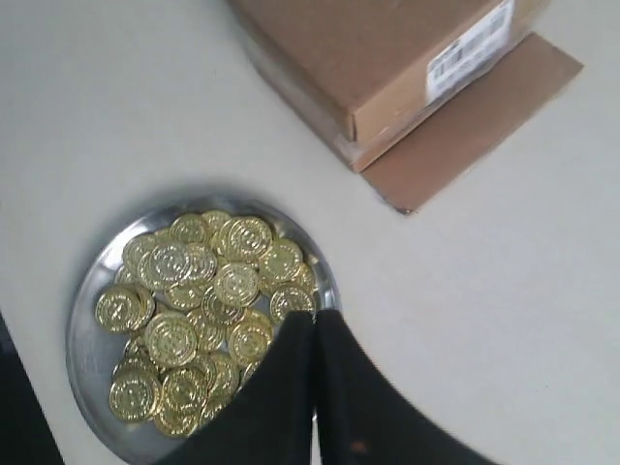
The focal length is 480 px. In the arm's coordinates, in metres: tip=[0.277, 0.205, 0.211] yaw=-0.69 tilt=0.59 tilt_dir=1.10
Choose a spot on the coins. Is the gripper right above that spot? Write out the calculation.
Coins: at (193, 310)
Where the gripper would land: (348, 328)
Gap right in the picture ≈ -0.117 m
Gap up in the picture ≈ 0.011 m
Picture right, in the arm's axes = (cos(yaw), sin(yaw)) = (cos(-0.69), sin(-0.69)) = (0.771, -0.637)
Picture up, in the arm's axes = (-sin(yaw), cos(yaw)) = (0.637, 0.771)
Move = gap right * picture right + gap up * picture up = -0.117 * (0.771, -0.637) + 0.011 * (0.637, 0.771) = (-0.083, 0.083) m
New position = tip + move = (0.277, 0.205) + (-0.083, 0.083) = (0.194, 0.288) m
Distance to move = sqrt((-0.083)^2 + 0.083^2) = 0.117 m
Lined up (within 0.02 m)? 0.117 >= 0.02, so no
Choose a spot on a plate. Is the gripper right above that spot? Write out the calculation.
Plate: at (86, 339)
Where the gripper would land: (348, 328)
Gap right in the picture ≈ -0.196 m
Gap up in the picture ≈ -0.011 m
Picture right, in the arm's axes = (cos(yaw), sin(yaw)) = (cos(-0.69), sin(-0.69)) = (0.771, -0.637)
Picture up, in the arm's axes = (-sin(yaw), cos(yaw)) = (0.637, 0.771)
Move = gap right * picture right + gap up * picture up = -0.196 * (0.771, -0.637) + (-0.011) * (0.637, 0.771) = (-0.158, 0.116) m
New position = tip + move = (0.277, 0.205) + (-0.158, 0.116) = (0.119, 0.321) m
Distance to move = sqrt((-0.158)^2 + 0.116^2) = 0.196 m
Lined up (within 0.02 m)? 0.196 >= 0.02, so no
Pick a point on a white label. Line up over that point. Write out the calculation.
White label: at (469, 51)
Where the gripper would land: (348, 328)
Gap right in the picture ≈ 0.082 m
Gap up in the picture ≈ 0.182 m
Picture right, in the arm's axes = (cos(yaw), sin(yaw)) = (cos(-0.69), sin(-0.69)) = (0.771, -0.637)
Picture up, in the arm's axes = (-sin(yaw), cos(yaw)) = (0.637, 0.771)
Move = gap right * picture right + gap up * picture up = 0.082 * (0.771, -0.637) + 0.182 * (0.637, 0.771) = (0.179, 0.088) m
New position = tip + move = (0.277, 0.205) + (0.179, 0.088) = (0.456, 0.293) m
Distance to move = sqrt(0.179^2 + 0.088^2) = 0.199 m
Lined up before the move (within 0.02 m)? 0.199 >= 0.02, so no
